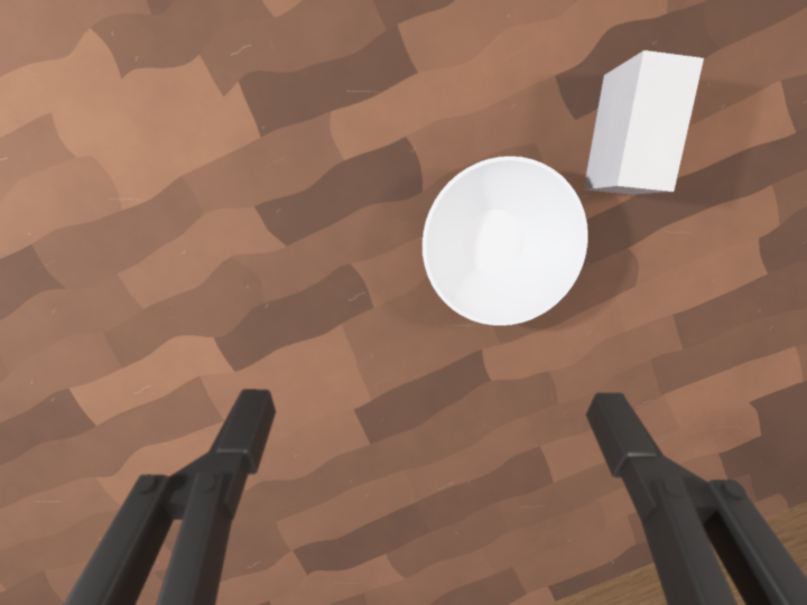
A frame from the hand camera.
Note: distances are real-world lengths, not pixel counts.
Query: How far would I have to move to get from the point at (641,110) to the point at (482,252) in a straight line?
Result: 12.3 cm
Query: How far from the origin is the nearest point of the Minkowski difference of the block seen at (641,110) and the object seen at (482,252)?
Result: 1.9 cm
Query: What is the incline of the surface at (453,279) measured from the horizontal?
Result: 42°
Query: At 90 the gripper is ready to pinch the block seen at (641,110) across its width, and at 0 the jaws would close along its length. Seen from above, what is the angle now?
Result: 85°
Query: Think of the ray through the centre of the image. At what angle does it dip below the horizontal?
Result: 77°
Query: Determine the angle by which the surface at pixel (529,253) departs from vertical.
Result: 52°
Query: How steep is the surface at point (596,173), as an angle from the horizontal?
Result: 90°
